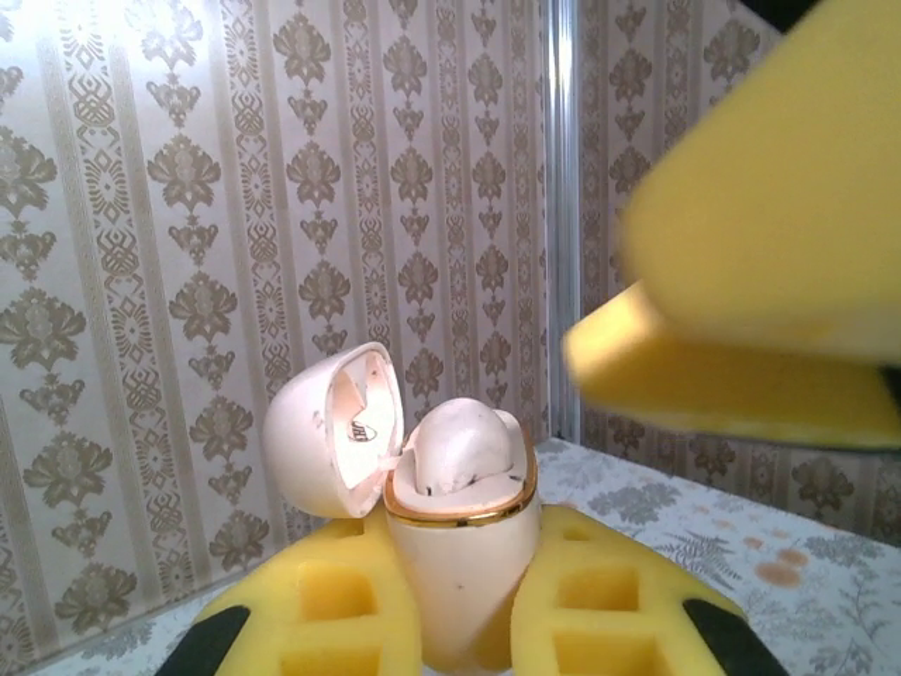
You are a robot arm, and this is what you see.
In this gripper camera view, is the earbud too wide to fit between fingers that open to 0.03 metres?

no

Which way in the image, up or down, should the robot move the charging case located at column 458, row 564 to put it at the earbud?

up

